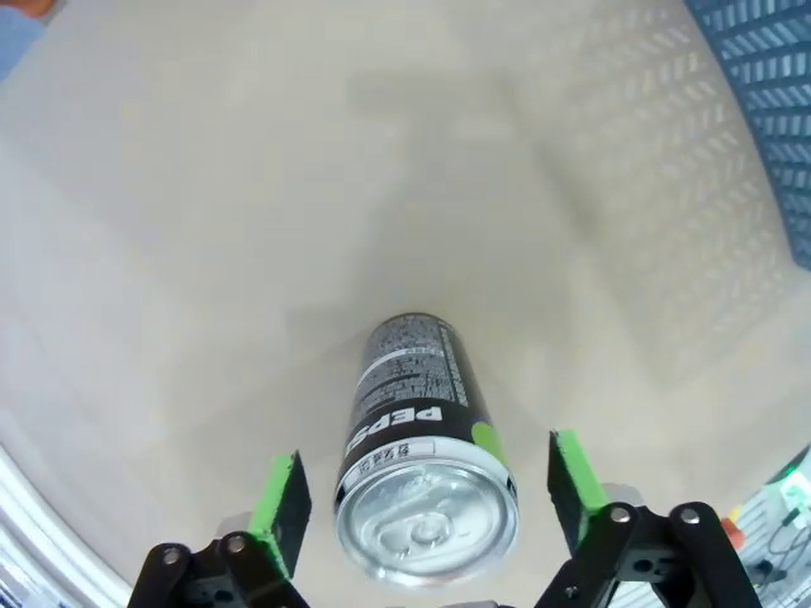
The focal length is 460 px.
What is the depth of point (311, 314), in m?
0.243
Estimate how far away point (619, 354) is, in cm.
25.7
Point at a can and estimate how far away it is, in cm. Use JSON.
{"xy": [426, 494], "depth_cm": 11.0}
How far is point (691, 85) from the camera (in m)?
0.208
